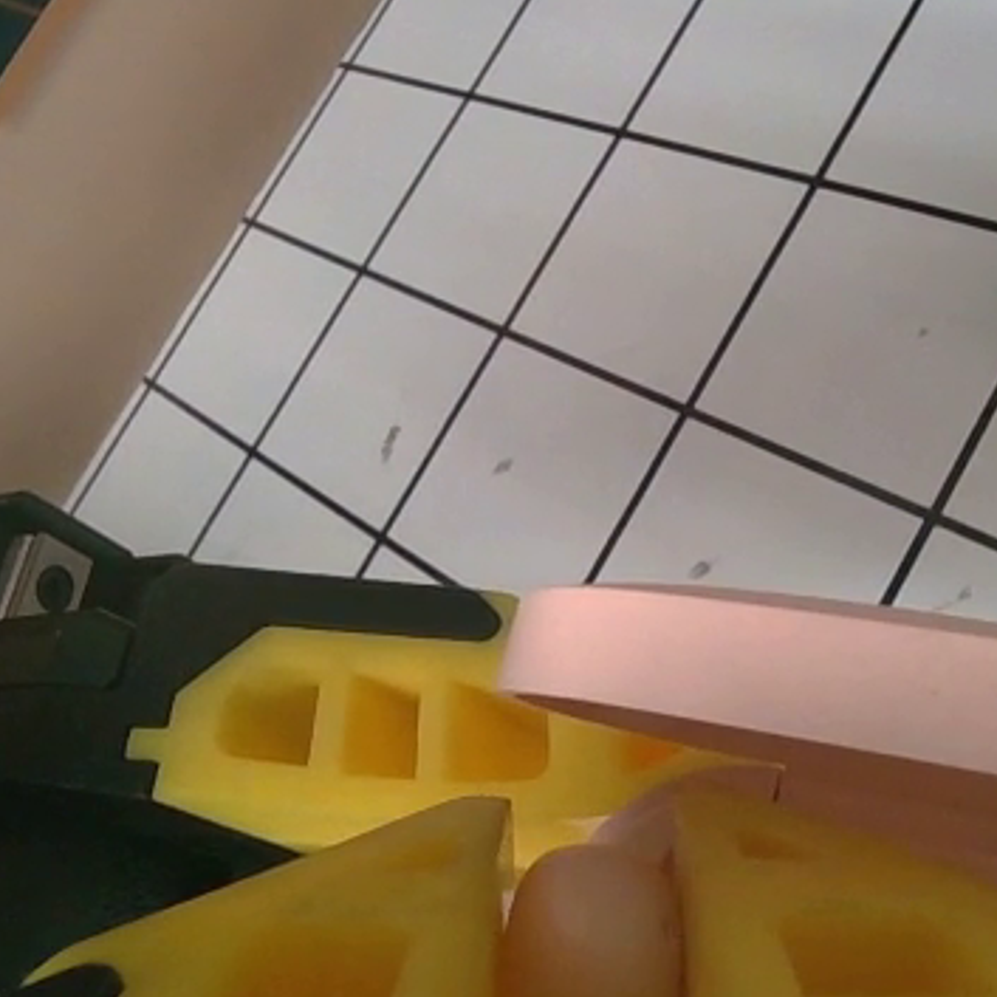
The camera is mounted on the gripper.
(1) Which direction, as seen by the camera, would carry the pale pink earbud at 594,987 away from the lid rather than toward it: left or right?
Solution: Left
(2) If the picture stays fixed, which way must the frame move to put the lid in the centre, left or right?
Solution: Right
